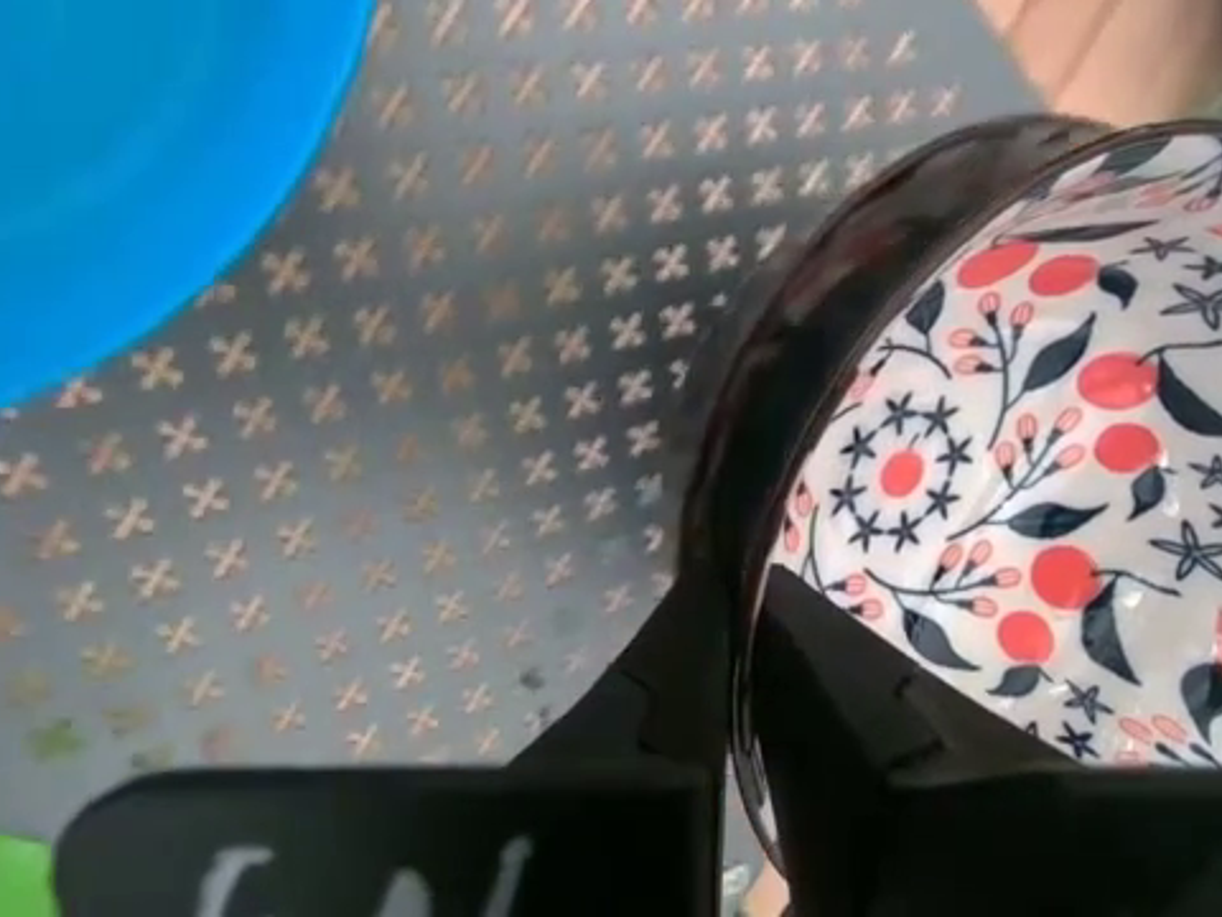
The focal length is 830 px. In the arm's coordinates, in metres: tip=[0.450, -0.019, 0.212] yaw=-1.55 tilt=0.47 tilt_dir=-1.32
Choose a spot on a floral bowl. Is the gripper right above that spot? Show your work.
Floral bowl: pixel (1070, 459)
Spot straight below the gripper: (575, 491)
Error right in the image ≈ 0.084 m
Error up in the image ≈ 0.007 m
Image right, in the arm's axes = (cos(yaw), sin(yaw)) = (cos(-1.55), sin(-1.55)) = (0.021, -1.000)
Image up, in the arm's axes = (-sin(yaw), cos(yaw)) = (1.000, 0.021)
Move = error right × image right + error up × image up = 0.084 × (0.021, -1.000) + 0.007 × (1.000, 0.021) = (0.009, -0.084) m
New position = tip + move = (0.450, -0.019) + (0.009, -0.084) = (0.459, -0.103) m
Distance to move = √(0.009² + (-0.084)²) = 0.084 m
Lined up (within 0.02 m)? 0.084 ≥ 0.02, so no
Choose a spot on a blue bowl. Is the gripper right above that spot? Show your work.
Blue bowl: pixel (54, 177)
Spot straight below the gripper: (575, 491)
Error right in the image ≈ -0.075 m
Error up in the image ≈ 0.057 m
Image right, in the arm's axes = (cos(yaw), sin(yaw)) = (cos(-1.55), sin(-1.55)) = (0.021, -1.000)
Image up, in the arm's axes = (-sin(yaw), cos(yaw)) = (1.000, 0.021)
Move = error right × image right + error up × image up = -0.075 × (0.021, -1.000) + 0.057 × (1.000, 0.021) = (0.055, 0.076) m
New position = tip + move = (0.450, -0.019) + (0.055, 0.076) = (0.505, 0.057) m
Distance to move = √(0.055² + 0.076²) = 0.094 m
Lined up (within 0.02 m)? 0.094 ≥ 0.02, so no
